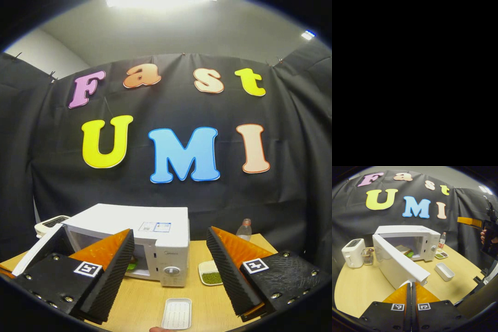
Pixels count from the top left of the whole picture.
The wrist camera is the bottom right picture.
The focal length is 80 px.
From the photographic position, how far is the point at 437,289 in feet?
1.178

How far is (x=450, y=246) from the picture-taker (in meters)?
1.146

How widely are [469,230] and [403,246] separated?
3.375 ft

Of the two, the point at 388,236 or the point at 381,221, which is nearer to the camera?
the point at 388,236

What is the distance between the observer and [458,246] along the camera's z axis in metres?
1.125

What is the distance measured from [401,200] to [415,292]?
873 millimetres

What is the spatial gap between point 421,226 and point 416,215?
0.846 ft

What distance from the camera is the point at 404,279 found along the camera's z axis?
17.8cm

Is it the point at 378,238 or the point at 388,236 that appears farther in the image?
the point at 388,236

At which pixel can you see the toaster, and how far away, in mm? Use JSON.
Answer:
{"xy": [353, 252], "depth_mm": 358}

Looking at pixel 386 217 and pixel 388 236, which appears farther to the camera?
pixel 386 217

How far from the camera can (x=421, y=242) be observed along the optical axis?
0.525 meters

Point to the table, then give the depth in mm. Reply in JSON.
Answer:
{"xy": [361, 286], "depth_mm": 296}

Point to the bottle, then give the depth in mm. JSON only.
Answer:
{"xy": [442, 240], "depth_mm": 764}

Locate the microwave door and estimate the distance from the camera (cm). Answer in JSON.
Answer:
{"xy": [397, 262], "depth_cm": 17.8}

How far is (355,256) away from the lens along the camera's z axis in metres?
0.375

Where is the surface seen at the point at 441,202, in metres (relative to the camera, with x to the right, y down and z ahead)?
(0.396, -0.748, 0.795)

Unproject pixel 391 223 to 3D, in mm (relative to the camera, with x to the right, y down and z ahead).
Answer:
(-252, -309, 715)

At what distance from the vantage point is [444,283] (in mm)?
405

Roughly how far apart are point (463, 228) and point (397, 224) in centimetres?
94.6

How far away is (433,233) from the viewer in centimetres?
48.2

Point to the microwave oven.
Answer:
(409, 242)

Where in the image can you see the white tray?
(444,271)
